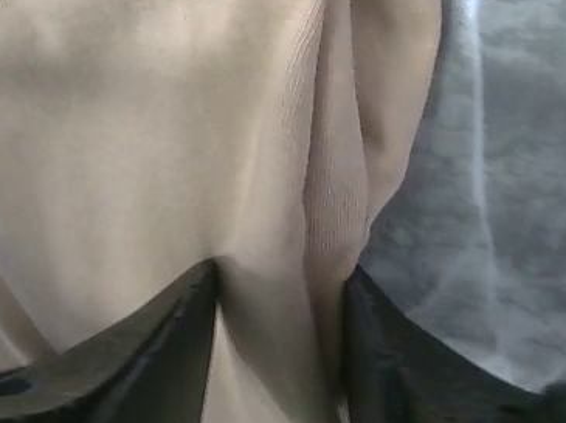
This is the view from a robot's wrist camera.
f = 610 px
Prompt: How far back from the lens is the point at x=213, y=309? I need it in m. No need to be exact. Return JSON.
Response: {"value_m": 0.14}

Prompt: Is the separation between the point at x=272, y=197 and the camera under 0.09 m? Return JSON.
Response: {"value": false}

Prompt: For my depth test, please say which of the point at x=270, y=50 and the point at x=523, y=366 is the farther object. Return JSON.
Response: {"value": "point at x=523, y=366"}

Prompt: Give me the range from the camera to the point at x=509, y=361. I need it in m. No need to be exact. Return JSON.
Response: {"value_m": 0.14}

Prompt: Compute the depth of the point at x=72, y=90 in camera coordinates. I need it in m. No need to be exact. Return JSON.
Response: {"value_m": 0.14}

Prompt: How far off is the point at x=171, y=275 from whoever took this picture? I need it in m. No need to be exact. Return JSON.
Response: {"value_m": 0.15}

